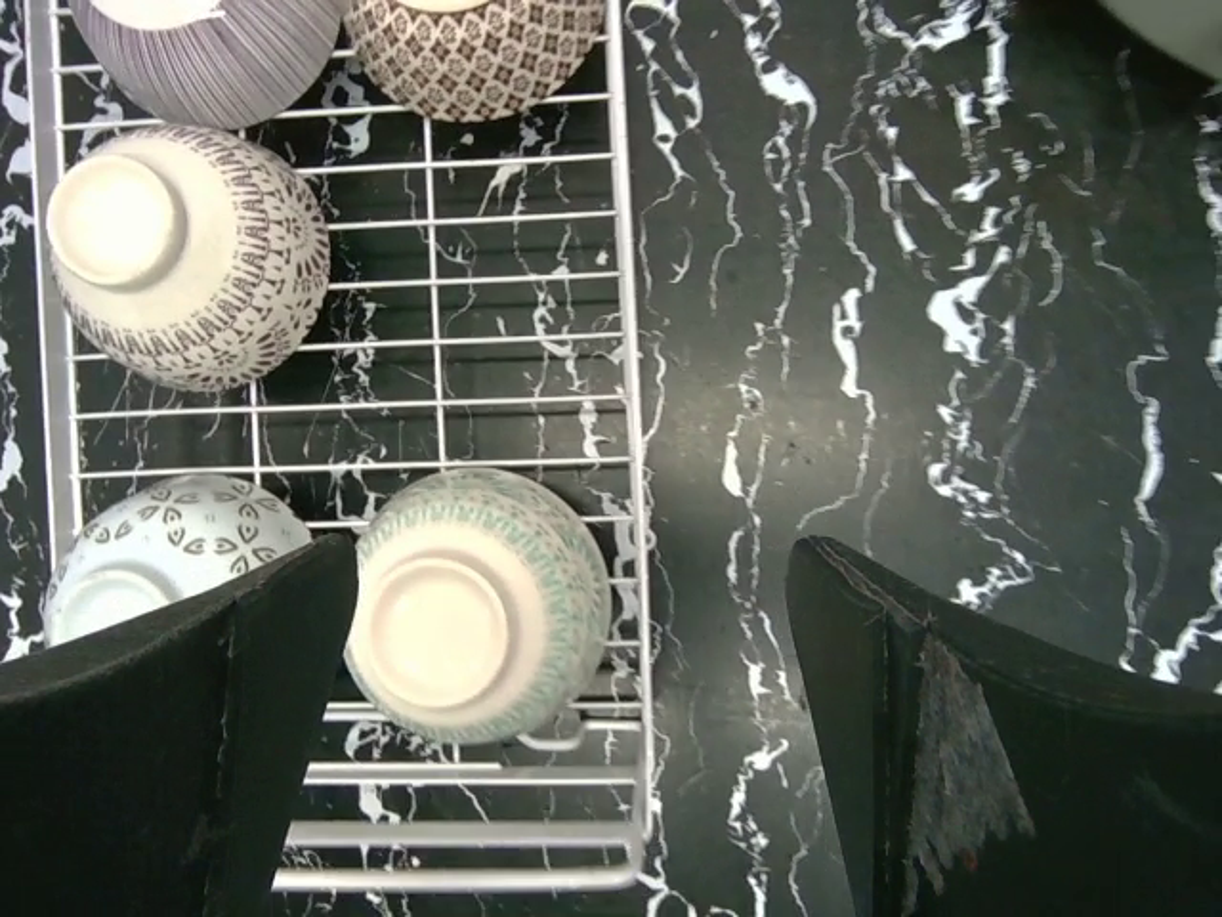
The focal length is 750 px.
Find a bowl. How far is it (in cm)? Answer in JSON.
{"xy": [482, 621], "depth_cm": 26.2}
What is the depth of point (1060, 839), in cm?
6.6
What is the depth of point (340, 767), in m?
0.370
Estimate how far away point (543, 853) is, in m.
0.367
